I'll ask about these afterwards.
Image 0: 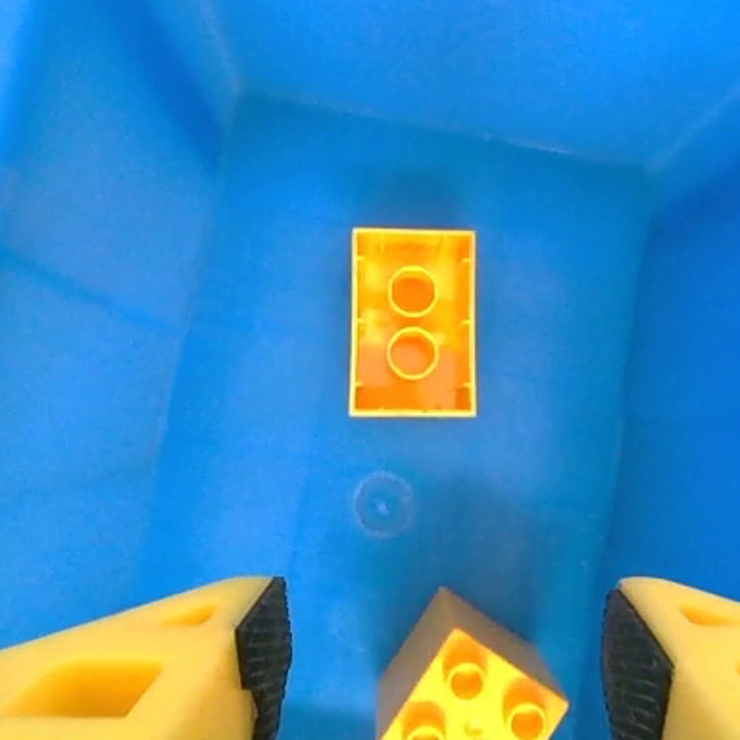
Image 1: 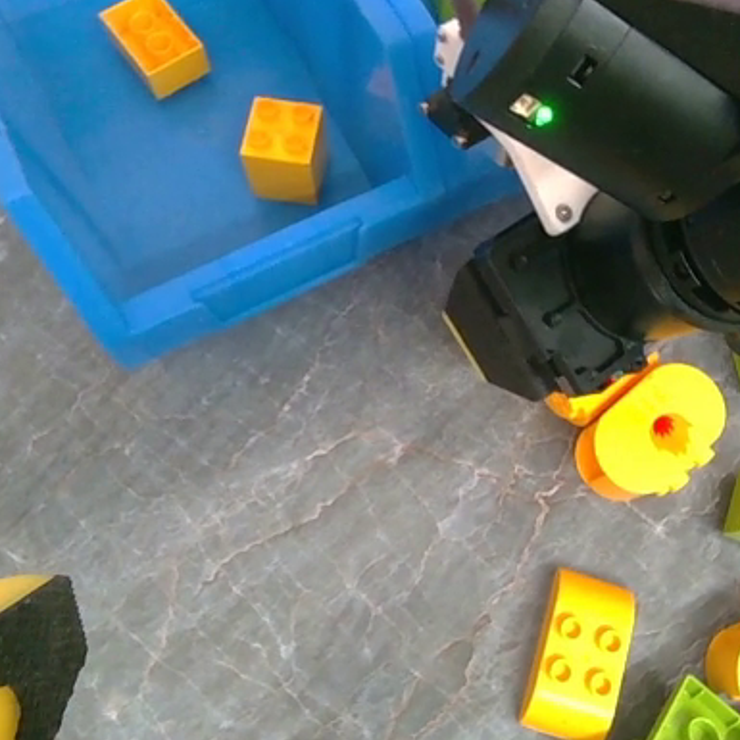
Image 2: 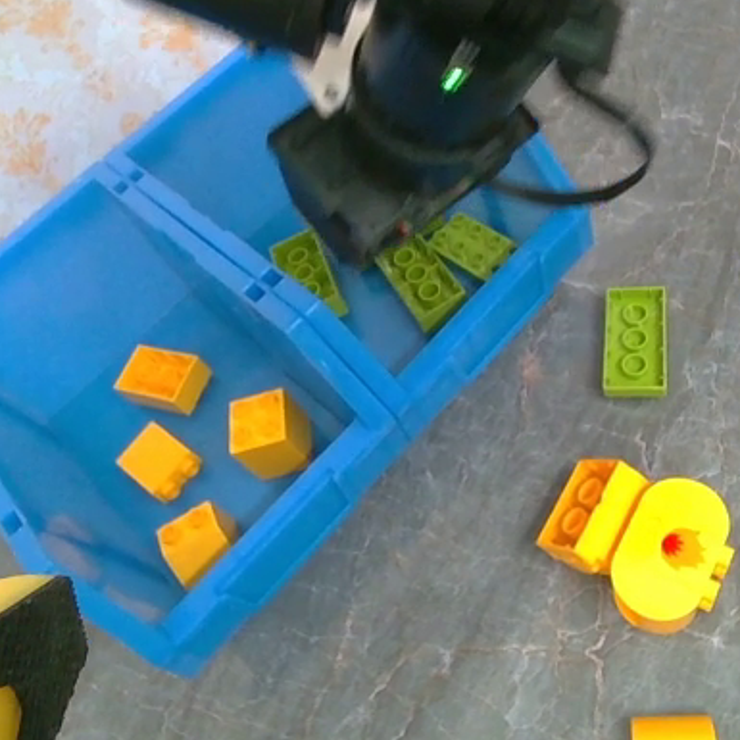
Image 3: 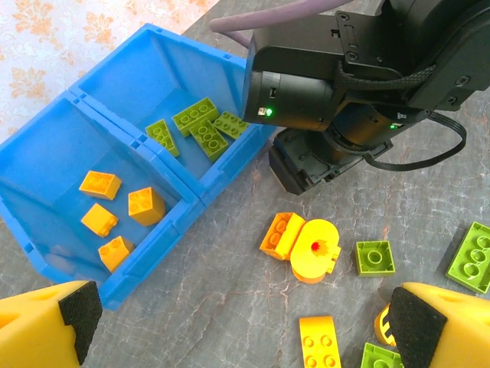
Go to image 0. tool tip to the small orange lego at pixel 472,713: 8.9 centimetres
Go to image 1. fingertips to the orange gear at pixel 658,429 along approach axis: 20.1 centimetres
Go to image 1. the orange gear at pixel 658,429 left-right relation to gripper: right
